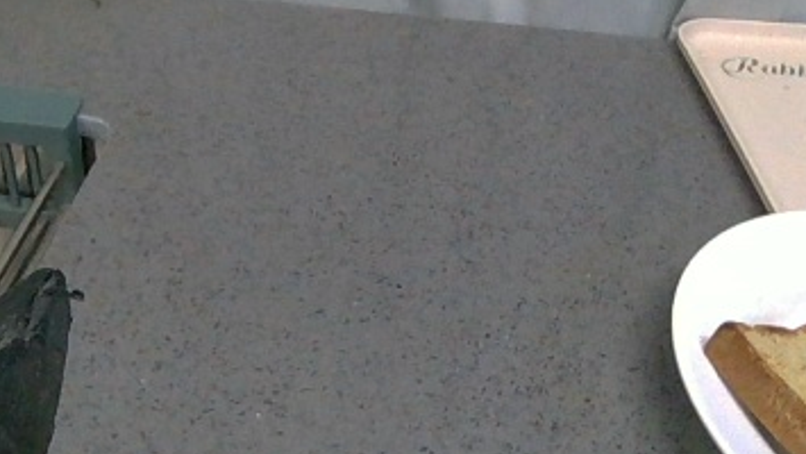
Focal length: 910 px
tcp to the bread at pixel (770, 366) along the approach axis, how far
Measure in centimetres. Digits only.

19

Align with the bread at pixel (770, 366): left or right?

right

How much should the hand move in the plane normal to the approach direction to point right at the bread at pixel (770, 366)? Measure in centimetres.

right by 16, then down by 19

